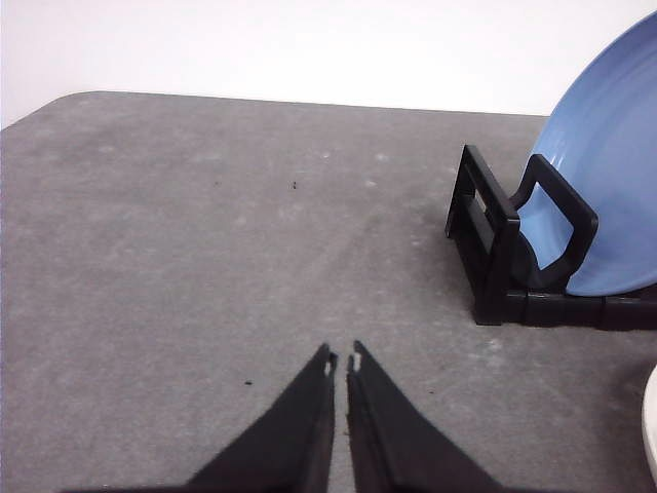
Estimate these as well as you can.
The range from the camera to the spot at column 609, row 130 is 14.4 inches.
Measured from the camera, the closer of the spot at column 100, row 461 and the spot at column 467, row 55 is the spot at column 100, row 461.
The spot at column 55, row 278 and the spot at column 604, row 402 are 13.9 inches apart.
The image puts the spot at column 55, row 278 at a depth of 12.7 inches.
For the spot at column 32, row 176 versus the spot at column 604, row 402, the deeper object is the spot at column 32, row 176.
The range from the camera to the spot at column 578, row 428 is 9.6 inches.
